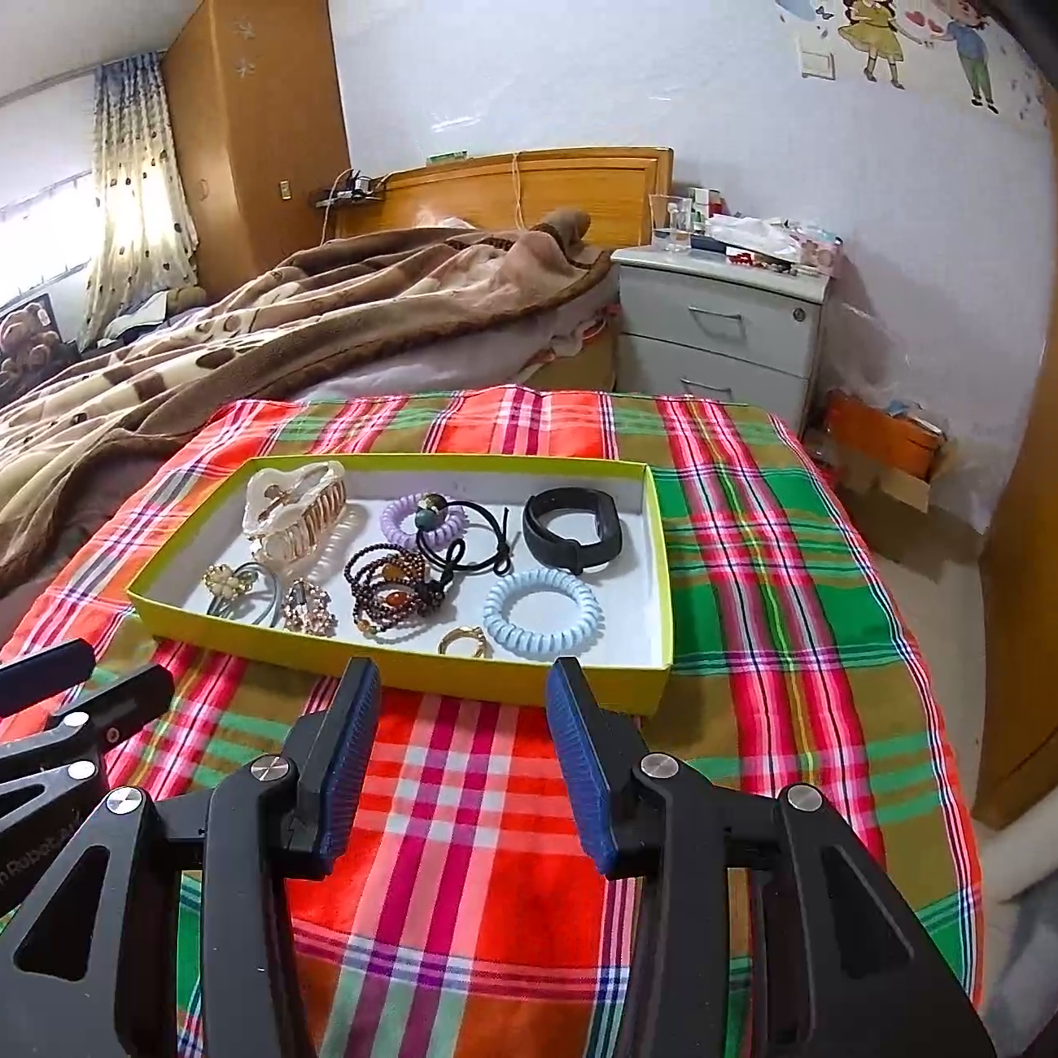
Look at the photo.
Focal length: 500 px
Let's figure out how wide the black wristband @ (551, 548) is.
(A) 105 millimetres (B) 52 millimetres (C) 26 millimetres
-> (B)
Which is closer to the camera if you compare the plaid cloth @ (799, 677) and the black wristband @ (551, 548)?
(A) the plaid cloth (B) the black wristband
-> (A)
How far is the plaid cloth @ (799, 677) to the black wristband @ (551, 548)?
(A) 144 millimetres (B) 496 millimetres (C) 267 millimetres
-> (A)
